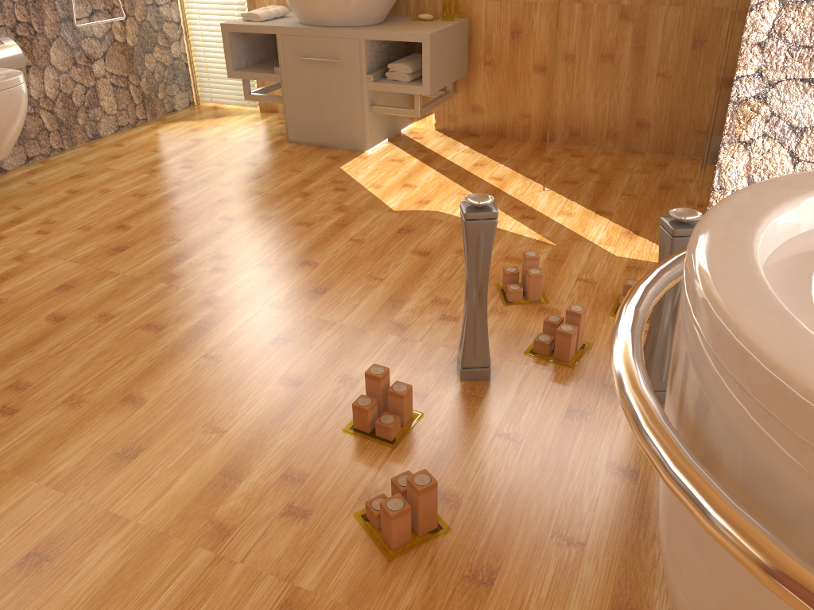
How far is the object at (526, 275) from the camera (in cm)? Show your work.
Edge pixels: (529, 250), (529, 303)
True span ≈ 16.0 cm
Apparent span = 303 - 250 = 53 px
Focal length ≈ 700 px
Depth = focal length * true span / apparent span = 700 * 16.0 / 53 = 211.3 cm
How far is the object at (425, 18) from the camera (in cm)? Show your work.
Edge pixels: (413, 17), (435, 18)
True span ≈ 10.8 cm
Apparent span = sqrt((435 - 413)^2 + (18 - 17)^2) = 22 px
Depth = focal length * true span / apparent span = 700 * 10.8 / 22 = 343.6 cm
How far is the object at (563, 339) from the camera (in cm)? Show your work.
Edge pixels: (583, 307), (549, 360)
True span ≈ 16.9 cm
Apparent span = sqrt((583 - 549)^2 + (360 - 307)^2) = 63 px
Depth = focal length * true span / apparent span = 700 * 16.9 / 63 = 187.8 cm
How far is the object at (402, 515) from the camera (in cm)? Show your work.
Edge pixels: (357, 521), (437, 482)
True span ≈ 17.2 cm
Apparent span = sqrt((437 - 357)^2 + (521 - 482)^2) = 89 px
Depth = focal length * true span / apparent span = 700 * 17.2 / 89 = 135.3 cm
